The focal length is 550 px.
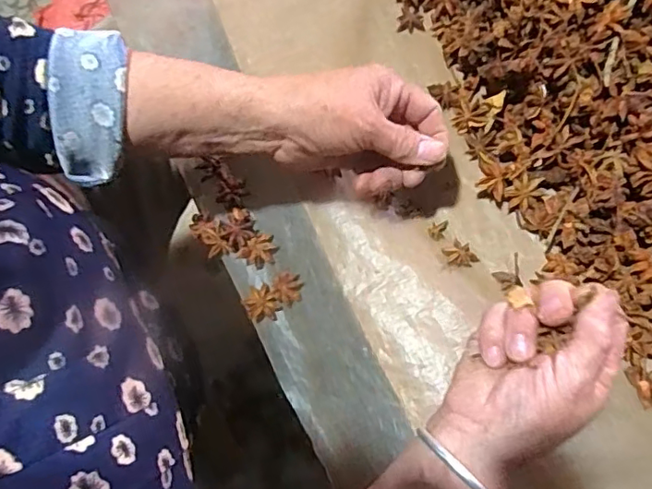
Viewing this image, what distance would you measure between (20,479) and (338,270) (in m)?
0.24

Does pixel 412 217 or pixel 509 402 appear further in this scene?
pixel 412 217

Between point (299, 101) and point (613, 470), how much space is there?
29.7 centimetres

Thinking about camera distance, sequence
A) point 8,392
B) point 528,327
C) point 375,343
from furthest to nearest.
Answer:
1. point 375,343
2. point 528,327
3. point 8,392

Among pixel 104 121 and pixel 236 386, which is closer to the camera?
pixel 104 121

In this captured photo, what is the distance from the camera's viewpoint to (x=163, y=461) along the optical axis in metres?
0.27

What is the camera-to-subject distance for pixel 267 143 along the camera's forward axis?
13.65 inches

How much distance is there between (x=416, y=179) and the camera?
14.36 inches

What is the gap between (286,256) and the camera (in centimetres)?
43.7

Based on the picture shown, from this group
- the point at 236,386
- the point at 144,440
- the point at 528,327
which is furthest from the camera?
the point at 236,386

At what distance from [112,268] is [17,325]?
6.4 centimetres

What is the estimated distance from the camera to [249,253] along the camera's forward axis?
43.0cm

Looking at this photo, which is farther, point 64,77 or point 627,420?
point 627,420

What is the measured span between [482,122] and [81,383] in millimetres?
333

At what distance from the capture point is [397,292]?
0.39 m

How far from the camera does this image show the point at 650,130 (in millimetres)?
366

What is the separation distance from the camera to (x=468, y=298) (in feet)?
1.28

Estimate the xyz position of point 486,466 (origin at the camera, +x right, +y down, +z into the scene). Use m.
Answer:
(0.085, 0.118, 0.288)

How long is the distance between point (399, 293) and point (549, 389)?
0.448 ft

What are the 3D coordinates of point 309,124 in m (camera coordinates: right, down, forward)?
(-0.009, -0.072, 0.331)

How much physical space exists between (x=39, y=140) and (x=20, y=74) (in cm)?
3.8

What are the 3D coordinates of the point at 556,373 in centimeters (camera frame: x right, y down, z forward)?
(11.9, 6.7, 28.1)

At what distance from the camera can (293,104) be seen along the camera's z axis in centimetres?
32.8
